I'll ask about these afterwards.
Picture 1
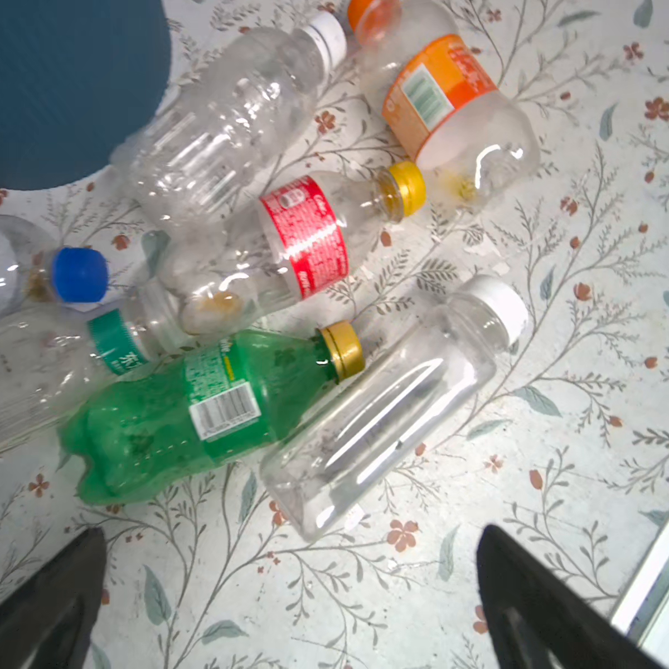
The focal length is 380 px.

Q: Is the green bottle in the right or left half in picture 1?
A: Left.
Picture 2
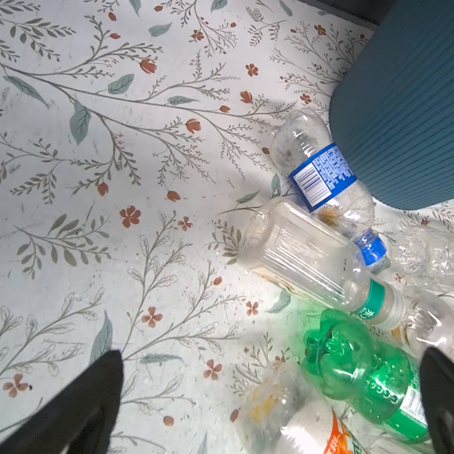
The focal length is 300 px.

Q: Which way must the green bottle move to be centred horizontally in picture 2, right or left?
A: Left.
